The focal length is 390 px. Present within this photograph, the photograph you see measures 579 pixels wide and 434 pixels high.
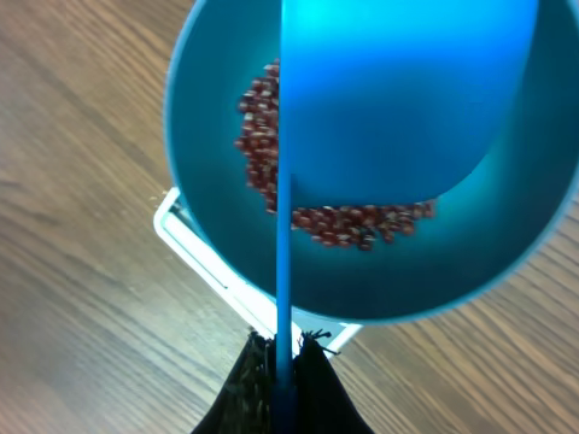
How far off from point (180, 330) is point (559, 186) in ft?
0.842

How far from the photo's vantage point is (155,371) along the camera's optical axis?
304mm

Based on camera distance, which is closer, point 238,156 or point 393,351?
point 238,156

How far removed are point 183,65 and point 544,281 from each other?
23.3 centimetres

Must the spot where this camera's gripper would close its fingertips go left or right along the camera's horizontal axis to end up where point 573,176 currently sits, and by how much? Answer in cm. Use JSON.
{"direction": "right", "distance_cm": 9.8}

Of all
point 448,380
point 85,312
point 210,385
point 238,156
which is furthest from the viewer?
point 85,312

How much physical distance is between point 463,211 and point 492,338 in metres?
0.098

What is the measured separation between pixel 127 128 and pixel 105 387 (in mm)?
208

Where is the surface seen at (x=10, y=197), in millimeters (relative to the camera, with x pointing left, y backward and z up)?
(233, -326, 17)

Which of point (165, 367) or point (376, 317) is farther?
point (165, 367)

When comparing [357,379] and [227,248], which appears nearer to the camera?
[227,248]

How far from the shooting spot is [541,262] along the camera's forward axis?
231mm

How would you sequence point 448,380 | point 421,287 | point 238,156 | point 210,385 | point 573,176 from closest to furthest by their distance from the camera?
point 573,176 < point 421,287 < point 238,156 < point 448,380 < point 210,385

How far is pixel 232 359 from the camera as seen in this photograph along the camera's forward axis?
28.6 cm

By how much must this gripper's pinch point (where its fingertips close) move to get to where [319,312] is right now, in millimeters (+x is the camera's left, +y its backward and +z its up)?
(-11, -66, -5)

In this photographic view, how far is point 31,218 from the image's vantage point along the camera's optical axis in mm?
322

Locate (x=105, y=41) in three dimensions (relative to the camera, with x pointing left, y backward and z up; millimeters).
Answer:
(138, -293, 132)

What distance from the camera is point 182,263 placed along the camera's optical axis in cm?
29.0

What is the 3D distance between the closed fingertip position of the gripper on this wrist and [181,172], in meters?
0.110

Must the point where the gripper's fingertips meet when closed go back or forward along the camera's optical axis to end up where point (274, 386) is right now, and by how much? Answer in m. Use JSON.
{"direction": "back", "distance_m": 0.027}

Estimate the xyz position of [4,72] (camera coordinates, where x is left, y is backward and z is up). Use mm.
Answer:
(233, -318, 118)

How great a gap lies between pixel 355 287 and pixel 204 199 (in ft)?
0.269

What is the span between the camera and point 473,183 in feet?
0.645

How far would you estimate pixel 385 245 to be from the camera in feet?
0.692

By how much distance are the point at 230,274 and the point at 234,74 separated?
0.128 metres

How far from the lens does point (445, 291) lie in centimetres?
15.7

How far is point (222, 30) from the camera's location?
0.181m
